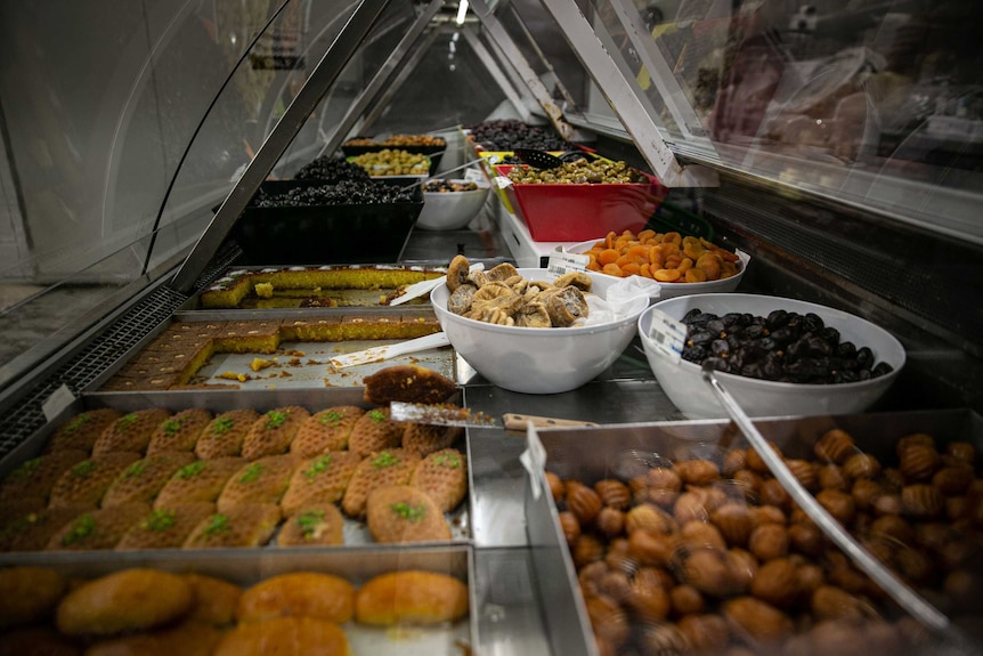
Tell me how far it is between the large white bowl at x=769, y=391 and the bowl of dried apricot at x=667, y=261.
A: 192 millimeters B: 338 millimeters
B
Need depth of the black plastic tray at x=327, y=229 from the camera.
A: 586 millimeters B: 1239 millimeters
B
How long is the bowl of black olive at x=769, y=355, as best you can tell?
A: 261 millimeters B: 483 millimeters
A
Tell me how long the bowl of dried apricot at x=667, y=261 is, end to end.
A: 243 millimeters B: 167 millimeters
A
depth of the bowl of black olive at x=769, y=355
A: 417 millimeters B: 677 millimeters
B
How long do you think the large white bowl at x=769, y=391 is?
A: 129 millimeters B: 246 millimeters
B
